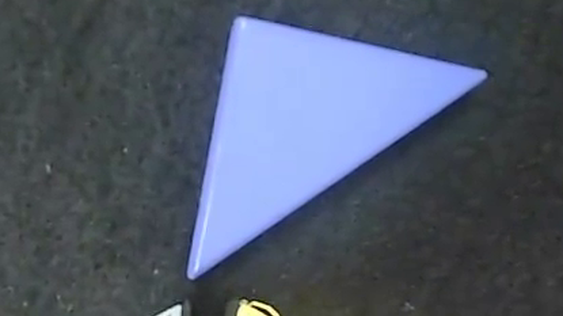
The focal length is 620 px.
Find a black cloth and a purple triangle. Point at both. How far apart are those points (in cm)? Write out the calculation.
Black cloth: at (11, 73), depth ≈ 11.5 cm
Purple triangle: at (312, 103), depth ≈ 11.6 cm
Difference across the image ≈ 5.6 cm
Depth difference = 11.6 − 11.5 = 0.1 cm
Total distance = √(difference across the image² + depth difference²) = √(5.6² + 0.1²) = 5.6 cm
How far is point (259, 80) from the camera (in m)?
0.115
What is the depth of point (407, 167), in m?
0.124
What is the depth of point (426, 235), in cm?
12.6
